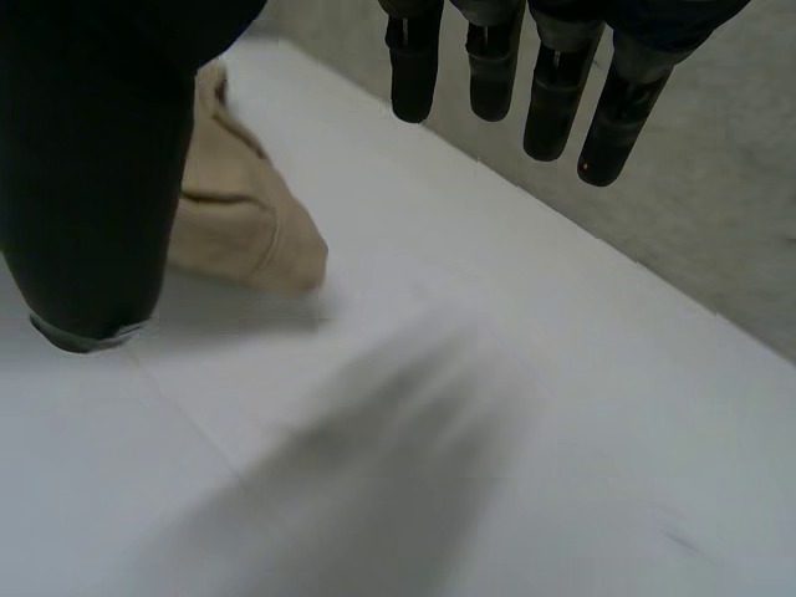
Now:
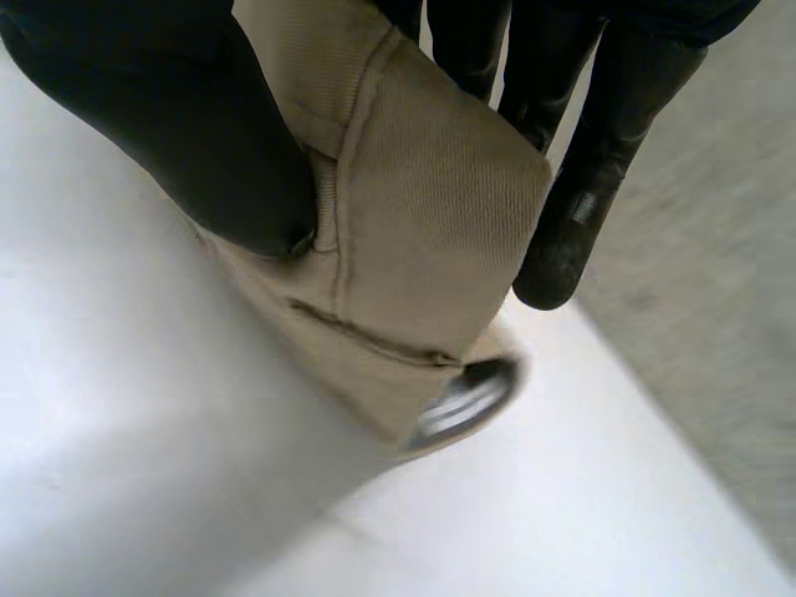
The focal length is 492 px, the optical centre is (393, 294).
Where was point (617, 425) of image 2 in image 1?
[613, 296]
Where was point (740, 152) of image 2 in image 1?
out of view
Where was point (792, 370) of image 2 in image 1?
[775, 184]
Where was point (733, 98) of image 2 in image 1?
out of view
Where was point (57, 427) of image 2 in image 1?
out of view
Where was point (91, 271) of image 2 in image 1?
out of view
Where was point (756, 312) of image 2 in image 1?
[720, 139]
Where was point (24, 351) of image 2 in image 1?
out of view
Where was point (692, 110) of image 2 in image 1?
out of view
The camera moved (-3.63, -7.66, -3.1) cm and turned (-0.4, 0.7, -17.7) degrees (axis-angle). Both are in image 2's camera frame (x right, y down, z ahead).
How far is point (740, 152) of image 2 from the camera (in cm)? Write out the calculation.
In image 1: out of view, so can't triangulate
Estimated depth: about 54.3 cm
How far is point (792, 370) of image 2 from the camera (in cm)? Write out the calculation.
In image 1: (775, 184)
Lens distortion: small
Without the rotation = (775, 184) rotated by (0.4, -0.7, 17.7) degrees = (781, 301)
Disparity in y = 301 - 370 = -69 px
Pixels from centre = 301 - 294 = 7 px
Depth = (focal length * move down - pixels from centre * move ahead) / disparity = (492 * (-7.66) - 7 * (-3.1)) / (-69) = (-3768.72 - (-21.7)) / (-69) = -3747.02 / (-69) = 54.3 cm
